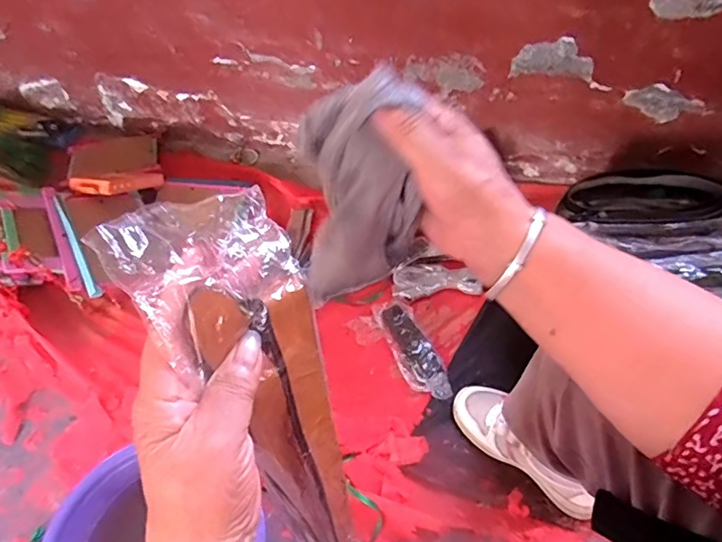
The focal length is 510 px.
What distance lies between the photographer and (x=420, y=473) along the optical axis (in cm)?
78.0

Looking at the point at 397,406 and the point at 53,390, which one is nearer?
the point at 397,406

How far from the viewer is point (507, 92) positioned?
0.949m

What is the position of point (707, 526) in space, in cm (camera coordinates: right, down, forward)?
(23.1, 17.1, 34.3)

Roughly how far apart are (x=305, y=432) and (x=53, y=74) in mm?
1274

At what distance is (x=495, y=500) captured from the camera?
29.69 inches

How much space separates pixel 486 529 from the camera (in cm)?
73.7

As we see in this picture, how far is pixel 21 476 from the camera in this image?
2.768ft

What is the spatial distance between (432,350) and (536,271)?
0.591m

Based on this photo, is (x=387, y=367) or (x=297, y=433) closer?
(x=297, y=433)

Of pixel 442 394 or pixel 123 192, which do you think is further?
pixel 123 192

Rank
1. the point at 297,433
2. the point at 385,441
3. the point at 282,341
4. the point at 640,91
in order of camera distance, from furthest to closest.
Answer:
the point at 640,91, the point at 385,441, the point at 297,433, the point at 282,341

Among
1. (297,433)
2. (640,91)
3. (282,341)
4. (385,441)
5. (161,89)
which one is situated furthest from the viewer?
(161,89)

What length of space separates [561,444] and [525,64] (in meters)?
0.692

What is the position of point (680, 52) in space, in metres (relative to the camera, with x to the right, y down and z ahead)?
(0.505, -0.345, 0.813)

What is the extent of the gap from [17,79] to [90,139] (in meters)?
0.210

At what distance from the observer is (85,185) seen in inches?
39.34

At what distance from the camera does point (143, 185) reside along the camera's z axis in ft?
3.582

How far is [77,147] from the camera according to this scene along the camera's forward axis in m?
1.287

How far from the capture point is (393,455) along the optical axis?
79.2cm

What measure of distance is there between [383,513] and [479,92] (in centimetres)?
73.9

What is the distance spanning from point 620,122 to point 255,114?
29.57 inches

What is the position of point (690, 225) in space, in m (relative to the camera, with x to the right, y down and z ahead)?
(0.501, -0.069, 0.781)
